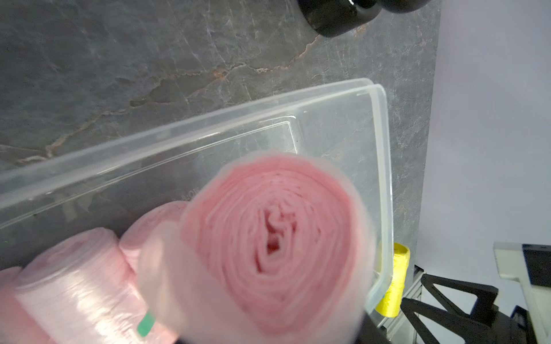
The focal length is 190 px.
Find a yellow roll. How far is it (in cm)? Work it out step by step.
Position in the image: (389, 305)
Edge pixels: (385, 316), (405, 246)
Span in the image = sqrt((405 - 385)^2 + (316 - 246)^2) = 73 px
True span: about 13.2 cm
Depth = focal length * true span / span in the image = 190 * 13.2 / 73 = 34.4 cm
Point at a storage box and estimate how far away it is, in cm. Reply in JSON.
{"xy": [96, 187], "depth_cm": 13.3}
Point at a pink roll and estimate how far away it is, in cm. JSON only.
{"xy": [169, 211], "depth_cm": 13.7}
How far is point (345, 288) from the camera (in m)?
0.071
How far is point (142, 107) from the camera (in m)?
0.140
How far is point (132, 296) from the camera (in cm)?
11.3
